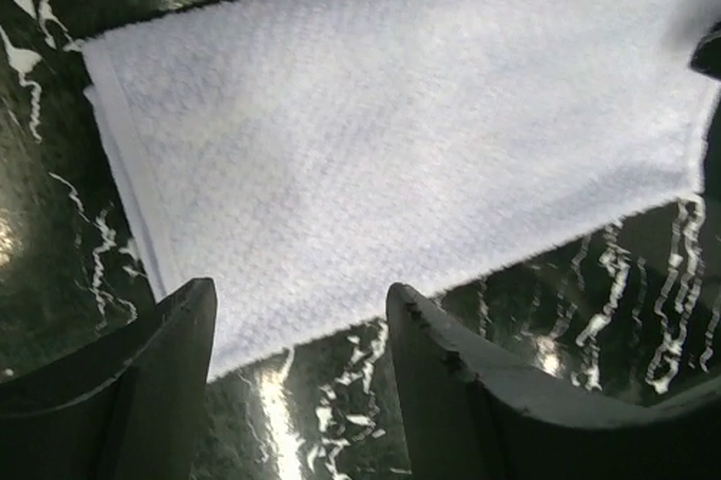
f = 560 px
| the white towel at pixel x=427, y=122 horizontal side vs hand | Right |
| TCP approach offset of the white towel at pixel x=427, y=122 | 0.078 m |
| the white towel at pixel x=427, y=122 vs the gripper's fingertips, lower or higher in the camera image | Higher |
